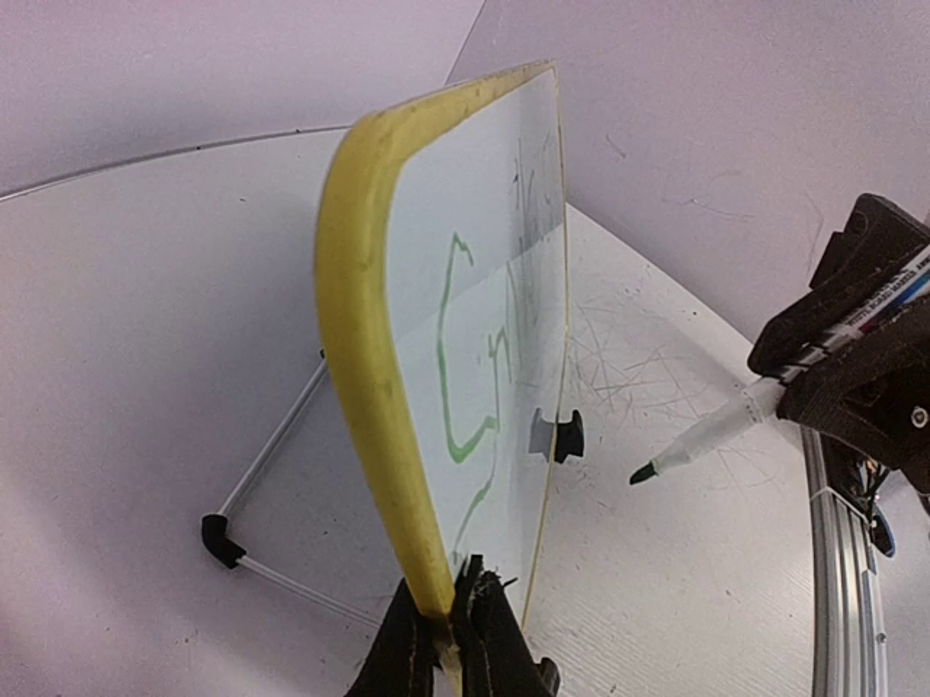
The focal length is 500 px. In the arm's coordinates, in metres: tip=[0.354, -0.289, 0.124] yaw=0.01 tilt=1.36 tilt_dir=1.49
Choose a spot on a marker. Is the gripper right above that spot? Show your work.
Marker: pixel (712, 433)
Spot straight below the gripper: (454, 590)
Gap right in the picture ~ 0.049 m
Gap up in the picture ~ 0.027 m
Picture right, in the arm's axes = (cos(yaw), sin(yaw)) = (cos(0.01), sin(0.01)) = (1.000, 0.010)
Picture up, in the arm's axes = (-sin(yaw), cos(yaw)) = (-0.010, 1.000)
Move = gap right * picture right + gap up * picture up = 0.049 * (1.000, 0.010) + 0.027 * (-0.010, 1.000) = (0.049, 0.027) m
Goal = tip + move = (0.354, -0.289) + (0.049, 0.027) = (0.403, -0.262) m
Length of the move = sqrt(0.049**2 + 0.027**2) = 0.056 m
Lined up (within 0.02 m)? 0.056 >= 0.02, so no
